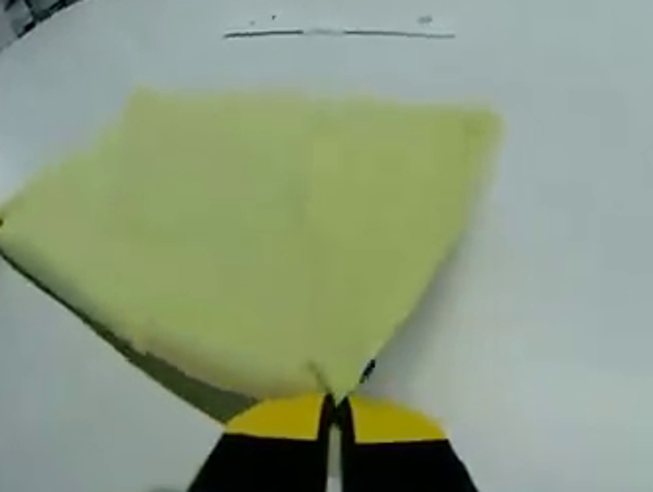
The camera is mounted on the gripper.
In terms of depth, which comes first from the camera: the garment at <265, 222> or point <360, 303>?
point <360, 303>
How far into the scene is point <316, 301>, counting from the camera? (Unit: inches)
Maybe 7 inches.
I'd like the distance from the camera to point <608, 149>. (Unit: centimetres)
About 22 centimetres from the camera.
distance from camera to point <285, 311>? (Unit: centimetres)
I'd estimate 18 centimetres.
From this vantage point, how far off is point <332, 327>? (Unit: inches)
Looks like 7 inches.
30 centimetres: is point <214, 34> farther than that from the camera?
Yep
